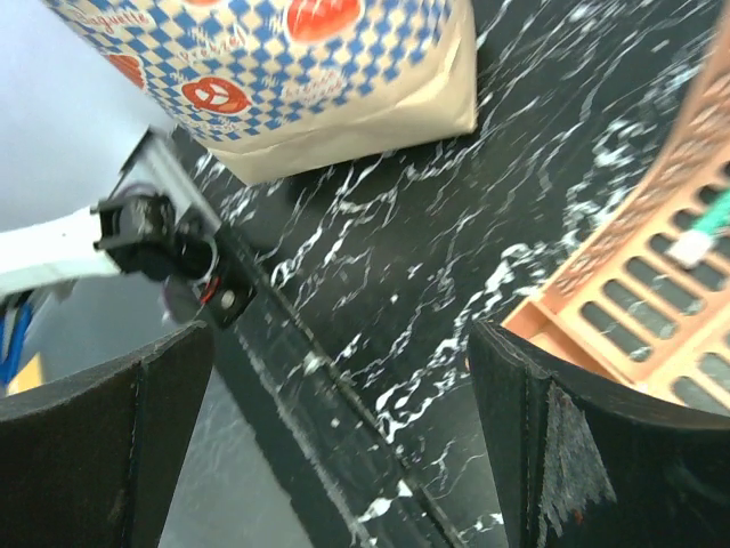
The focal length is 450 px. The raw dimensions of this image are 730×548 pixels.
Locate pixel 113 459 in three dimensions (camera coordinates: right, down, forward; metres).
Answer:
(-0.049, 0.035, 0.086)

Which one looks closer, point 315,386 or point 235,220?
point 315,386

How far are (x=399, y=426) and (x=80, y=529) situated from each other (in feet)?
1.188

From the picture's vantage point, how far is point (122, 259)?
48.9cm

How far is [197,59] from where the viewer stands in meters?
0.313

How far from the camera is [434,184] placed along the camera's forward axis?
453 mm

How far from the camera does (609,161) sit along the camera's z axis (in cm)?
37.1

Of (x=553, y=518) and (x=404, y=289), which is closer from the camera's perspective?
(x=553, y=518)

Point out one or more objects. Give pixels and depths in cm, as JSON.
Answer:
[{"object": "bag", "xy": [331, 69], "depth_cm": 33.3}]

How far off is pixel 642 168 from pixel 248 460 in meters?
0.481

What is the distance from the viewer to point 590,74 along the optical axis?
1.297 feet

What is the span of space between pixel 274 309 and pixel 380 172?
20.0 centimetres

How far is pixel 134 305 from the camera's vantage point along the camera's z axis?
2.233ft

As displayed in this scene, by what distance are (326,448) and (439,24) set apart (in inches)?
15.43

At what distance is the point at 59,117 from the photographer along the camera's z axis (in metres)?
0.661

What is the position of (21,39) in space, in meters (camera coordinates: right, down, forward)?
(-0.447, -0.310, 0.577)

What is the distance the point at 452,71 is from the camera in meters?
0.364

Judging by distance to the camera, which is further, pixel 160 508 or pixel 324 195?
pixel 324 195
